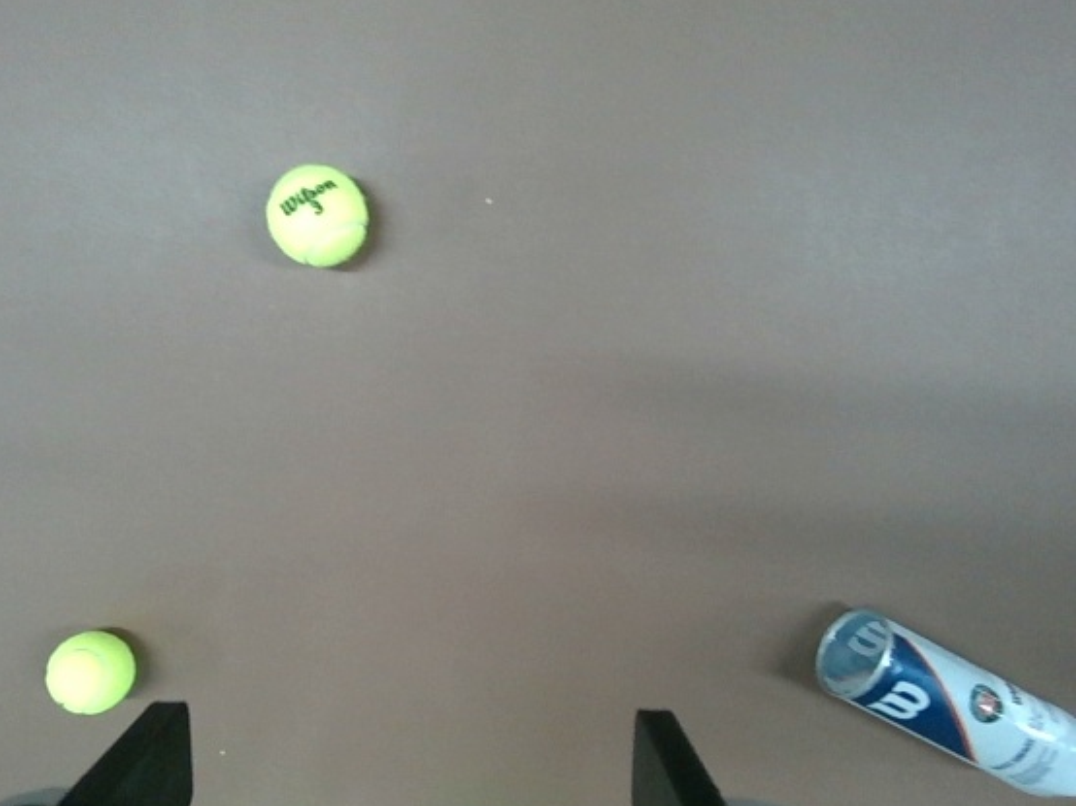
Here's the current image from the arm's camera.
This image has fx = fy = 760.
Input: Would it be false to say the tennis ball at [319, 210] is to the right of the can at [874, 663] from the camera's view?
Output: yes
Input: Which side of the tennis ball at [319, 210], left or right in the camera view, faces away from the can at [874, 663]?
Output: left
